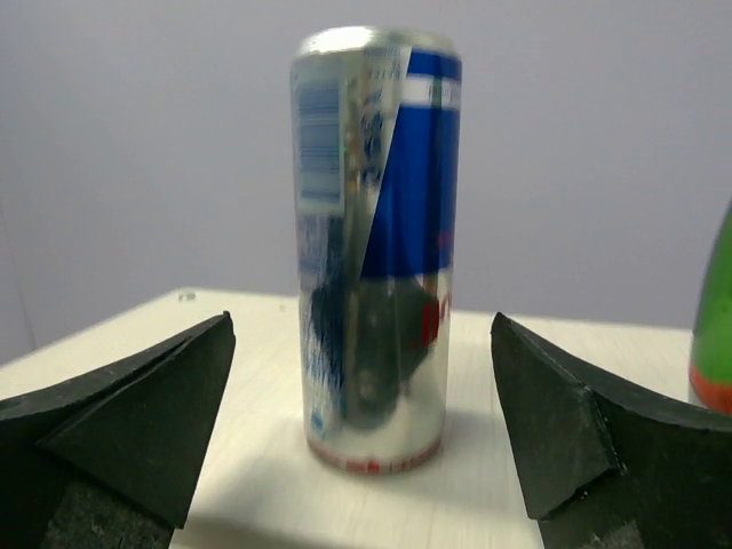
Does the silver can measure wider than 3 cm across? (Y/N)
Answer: Y
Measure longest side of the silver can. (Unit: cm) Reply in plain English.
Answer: Roughly 13.3 cm.
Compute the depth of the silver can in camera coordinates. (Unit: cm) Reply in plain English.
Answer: Around 11.7 cm.
